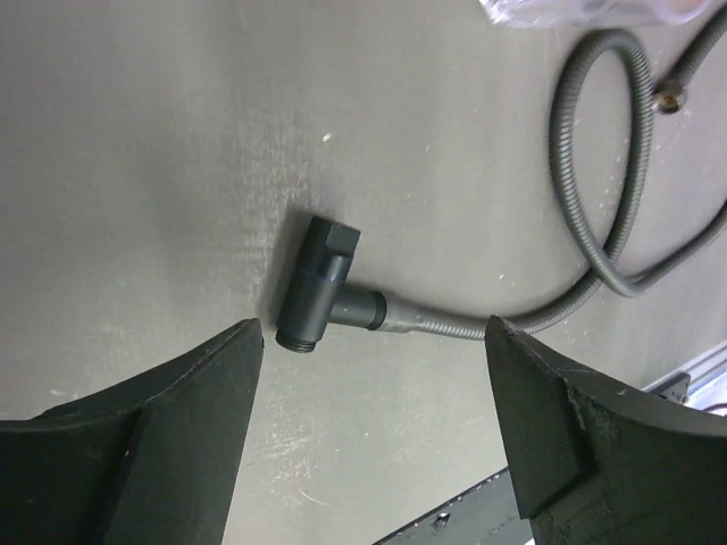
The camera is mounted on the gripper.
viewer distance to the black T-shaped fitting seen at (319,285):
21 centimeters
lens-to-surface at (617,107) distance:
33 centimeters
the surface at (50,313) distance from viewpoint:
17 centimeters
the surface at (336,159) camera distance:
22 centimeters
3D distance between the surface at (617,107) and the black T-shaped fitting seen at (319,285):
28 centimeters
